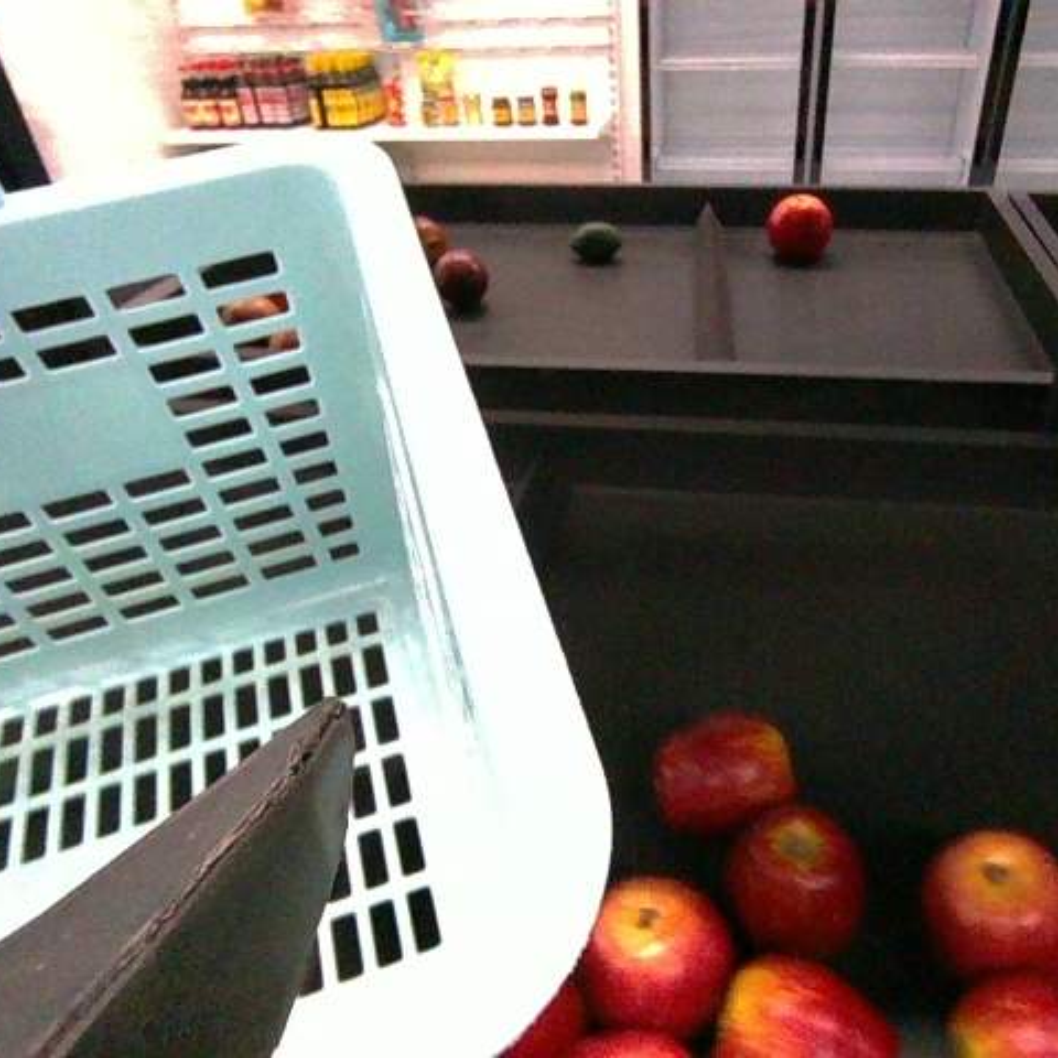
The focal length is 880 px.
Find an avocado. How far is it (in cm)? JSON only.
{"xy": [602, 236], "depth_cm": 105.9}
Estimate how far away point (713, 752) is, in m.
0.500
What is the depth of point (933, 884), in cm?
48.5
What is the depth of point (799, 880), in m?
0.466
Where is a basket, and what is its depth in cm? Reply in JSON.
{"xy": [210, 527], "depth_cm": 36.6}
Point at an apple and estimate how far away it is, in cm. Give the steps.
Location: (794, 880)
Endpoints: (726, 881), (865, 881)
Apparent size = 865 - 726 = 139 px
Physical size ≈ 7.8 cm
Depth = focal length × physical size / apparent size = 880 × 7.8 / 139 = 49.4 cm
